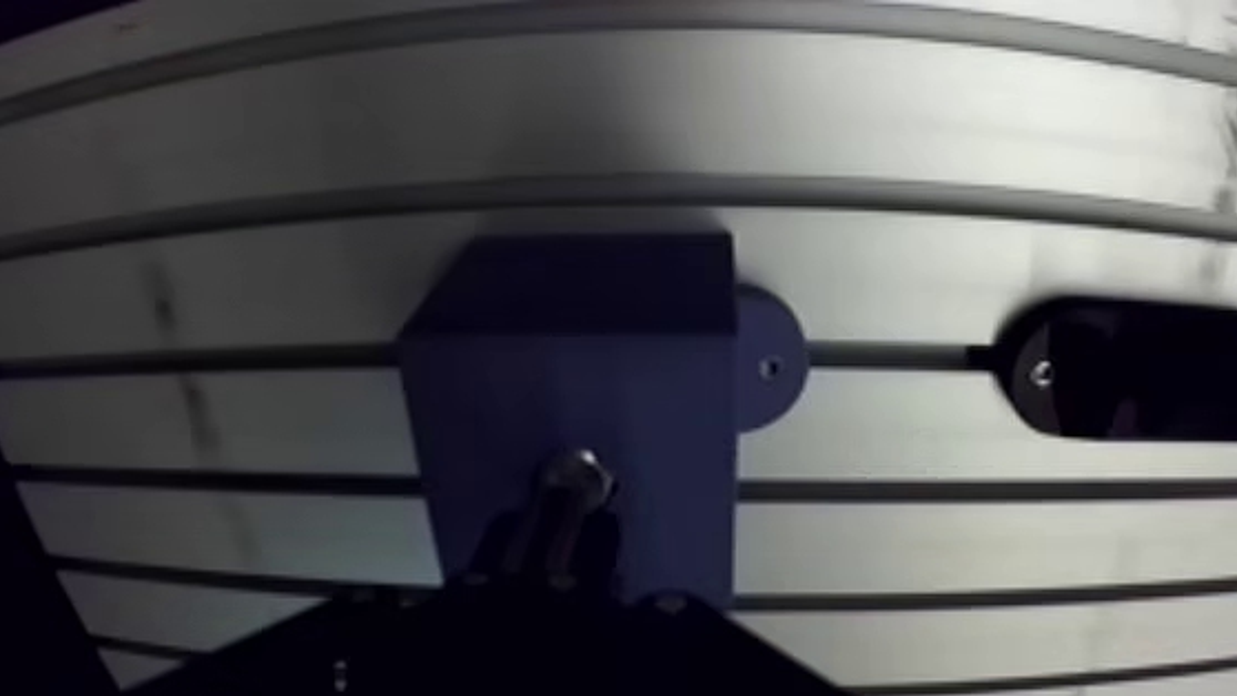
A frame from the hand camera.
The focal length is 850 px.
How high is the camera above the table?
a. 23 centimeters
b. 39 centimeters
a
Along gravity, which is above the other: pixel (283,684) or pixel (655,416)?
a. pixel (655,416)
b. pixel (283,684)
b
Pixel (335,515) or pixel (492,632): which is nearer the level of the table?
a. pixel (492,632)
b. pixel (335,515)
b
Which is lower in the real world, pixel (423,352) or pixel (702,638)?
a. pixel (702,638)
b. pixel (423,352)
b
